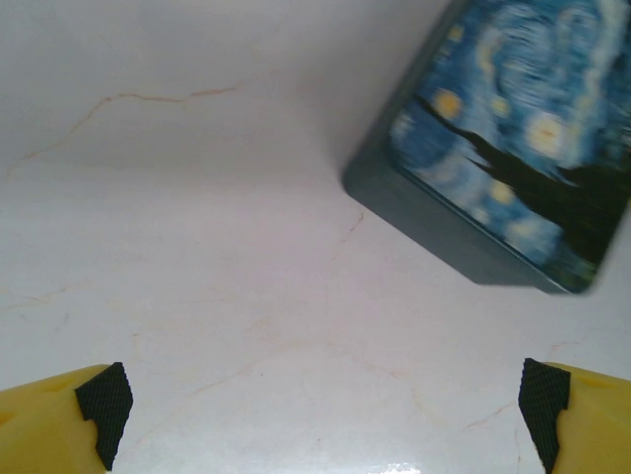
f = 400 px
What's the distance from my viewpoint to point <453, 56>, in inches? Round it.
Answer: It's roughly 7 inches from the lens.
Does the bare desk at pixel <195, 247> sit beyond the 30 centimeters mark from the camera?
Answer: no
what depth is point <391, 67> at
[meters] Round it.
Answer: Depth: 0.26 meters.
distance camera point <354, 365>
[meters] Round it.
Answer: Depth: 0.24 meters.
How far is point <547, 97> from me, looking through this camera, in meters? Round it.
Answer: Looks like 0.19 meters.
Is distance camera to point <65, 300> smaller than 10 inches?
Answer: yes
